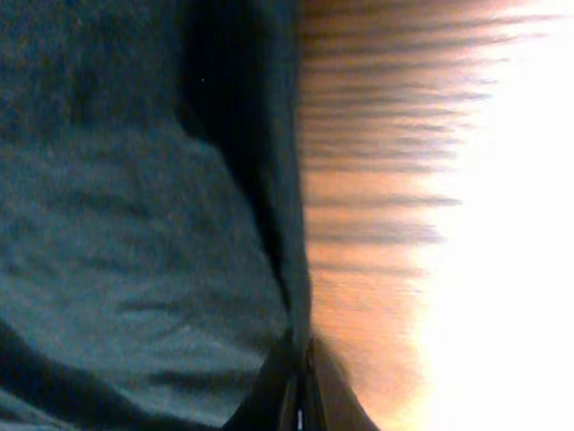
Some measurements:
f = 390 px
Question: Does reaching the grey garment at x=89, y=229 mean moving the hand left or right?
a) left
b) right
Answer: a

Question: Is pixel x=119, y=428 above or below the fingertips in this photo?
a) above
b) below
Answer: b

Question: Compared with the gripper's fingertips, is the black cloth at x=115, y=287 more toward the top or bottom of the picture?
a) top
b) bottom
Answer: a

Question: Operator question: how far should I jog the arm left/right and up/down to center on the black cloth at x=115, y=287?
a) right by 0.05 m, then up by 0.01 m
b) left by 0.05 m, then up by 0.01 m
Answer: b

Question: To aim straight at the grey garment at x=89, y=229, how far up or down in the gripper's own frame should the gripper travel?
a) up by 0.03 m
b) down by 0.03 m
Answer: a

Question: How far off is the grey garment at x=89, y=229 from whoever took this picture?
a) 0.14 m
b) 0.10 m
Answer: b

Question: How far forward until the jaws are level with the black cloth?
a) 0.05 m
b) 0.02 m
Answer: b

